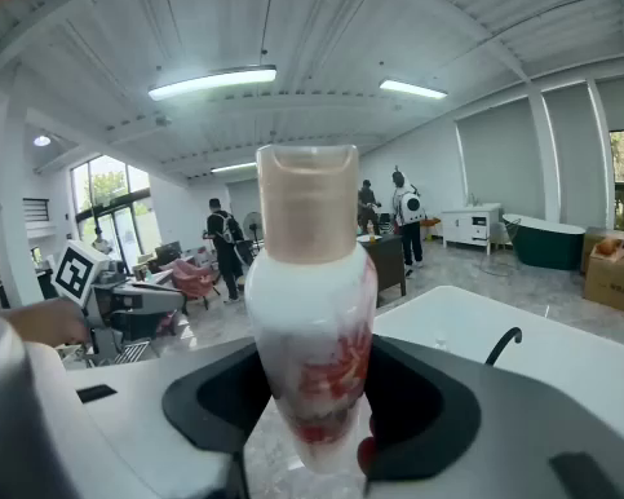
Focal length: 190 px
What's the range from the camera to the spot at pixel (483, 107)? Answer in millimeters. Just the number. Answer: 2266
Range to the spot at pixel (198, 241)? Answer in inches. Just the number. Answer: 217.8
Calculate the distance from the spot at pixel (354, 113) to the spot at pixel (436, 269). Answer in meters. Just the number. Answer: 3.275
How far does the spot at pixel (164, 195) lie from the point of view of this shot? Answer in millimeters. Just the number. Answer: 4972
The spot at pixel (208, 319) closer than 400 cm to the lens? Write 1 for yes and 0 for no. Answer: 1
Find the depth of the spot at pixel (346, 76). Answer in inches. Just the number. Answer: 79.8
